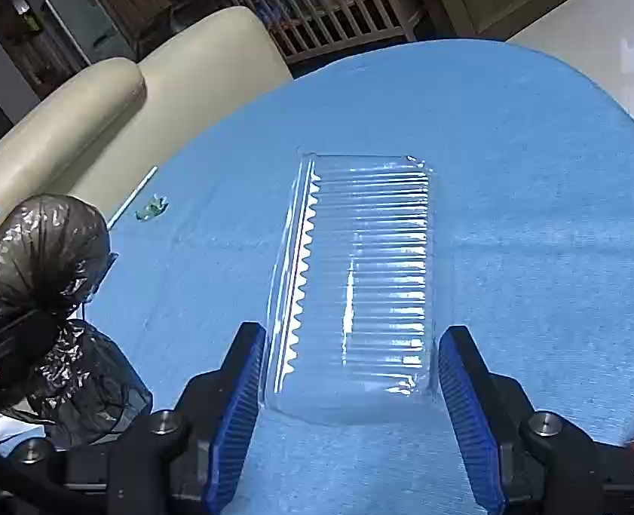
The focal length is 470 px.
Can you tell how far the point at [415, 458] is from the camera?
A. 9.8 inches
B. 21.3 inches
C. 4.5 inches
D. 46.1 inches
A.
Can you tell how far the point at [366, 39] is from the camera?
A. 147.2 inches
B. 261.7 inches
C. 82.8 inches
C.
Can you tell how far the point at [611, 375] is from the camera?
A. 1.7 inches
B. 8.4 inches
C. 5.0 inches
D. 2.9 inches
B.
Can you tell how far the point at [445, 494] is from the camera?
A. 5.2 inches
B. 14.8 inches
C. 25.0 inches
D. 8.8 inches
D.
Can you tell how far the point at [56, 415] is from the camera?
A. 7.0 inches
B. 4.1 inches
A.
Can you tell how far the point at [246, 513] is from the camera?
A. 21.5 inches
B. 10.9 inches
B.
